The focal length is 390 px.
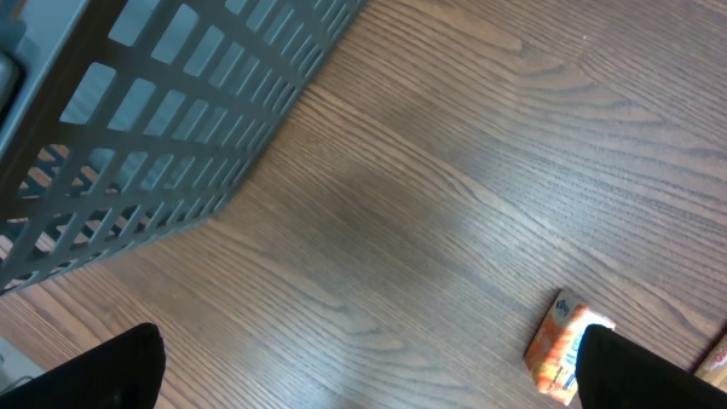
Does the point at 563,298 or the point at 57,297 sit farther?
the point at 57,297

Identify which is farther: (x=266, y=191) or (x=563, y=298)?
(x=266, y=191)

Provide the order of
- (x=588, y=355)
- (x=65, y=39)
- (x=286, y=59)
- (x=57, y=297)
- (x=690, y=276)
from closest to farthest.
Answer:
(x=588, y=355) → (x=65, y=39) → (x=286, y=59) → (x=690, y=276) → (x=57, y=297)

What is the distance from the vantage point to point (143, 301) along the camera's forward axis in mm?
408

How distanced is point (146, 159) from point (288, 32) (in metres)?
0.122

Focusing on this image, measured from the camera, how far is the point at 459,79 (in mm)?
349

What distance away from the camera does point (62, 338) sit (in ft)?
1.399

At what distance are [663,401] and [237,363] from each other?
1.284 feet

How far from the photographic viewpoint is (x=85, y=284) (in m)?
0.420

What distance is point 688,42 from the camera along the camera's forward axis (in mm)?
317

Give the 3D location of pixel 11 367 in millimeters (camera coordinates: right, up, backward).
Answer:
(-396, -183, -437)

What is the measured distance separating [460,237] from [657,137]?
7.14 inches

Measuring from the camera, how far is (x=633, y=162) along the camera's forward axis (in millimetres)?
326

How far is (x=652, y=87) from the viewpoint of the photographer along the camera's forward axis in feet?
1.058

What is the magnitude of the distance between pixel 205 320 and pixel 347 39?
1.015 feet

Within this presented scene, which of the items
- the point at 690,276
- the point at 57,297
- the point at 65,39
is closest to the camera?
the point at 65,39

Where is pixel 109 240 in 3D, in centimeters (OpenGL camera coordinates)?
(-14.9, -2.1, -22.8)

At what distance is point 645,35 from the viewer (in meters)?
0.323

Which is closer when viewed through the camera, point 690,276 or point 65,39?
point 65,39

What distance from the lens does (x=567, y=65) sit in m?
0.333

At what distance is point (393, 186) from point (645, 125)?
21.6 cm

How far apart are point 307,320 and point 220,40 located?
0.263 m

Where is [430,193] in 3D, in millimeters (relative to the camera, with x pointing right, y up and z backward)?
(60, 10, -356)
